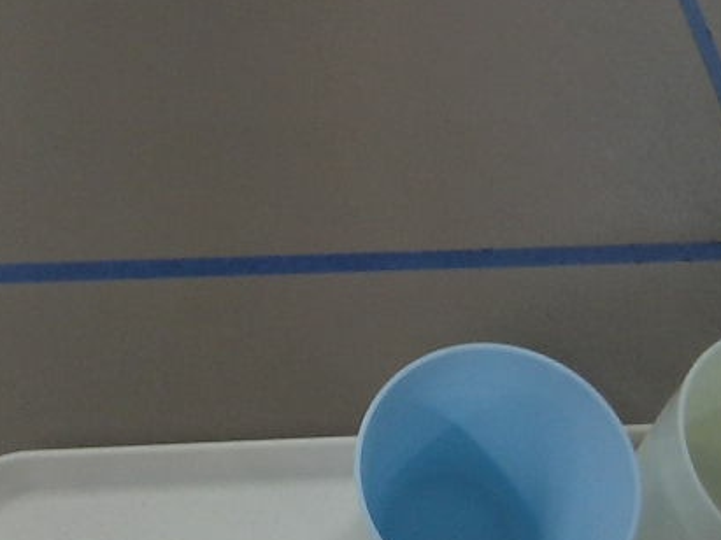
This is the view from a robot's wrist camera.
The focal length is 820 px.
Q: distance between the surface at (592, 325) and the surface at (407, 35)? 18.2 centimetres
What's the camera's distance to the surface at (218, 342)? 32.8 centimetres
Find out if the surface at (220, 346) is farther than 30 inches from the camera nope
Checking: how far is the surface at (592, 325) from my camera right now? 34.4 centimetres
